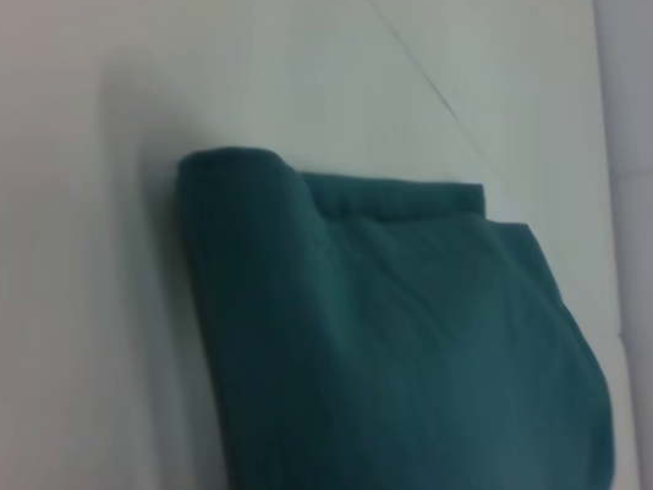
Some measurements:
Operator: Compute the depth of the white table at pixel <36, 273> in camera coordinates. Measure in mm.
Robot: 168
Operator: Compute the depth of the point at <505, 5> in camera coordinates. Measure in mm.
Robot: 587
Operator: Compute the depth of the point at <566, 135> in camera coordinates. Measure in mm.
Robot: 711
Operator: Compute the depth of the point at <327, 113> in camera coordinates. Measure in mm.
Robot: 305
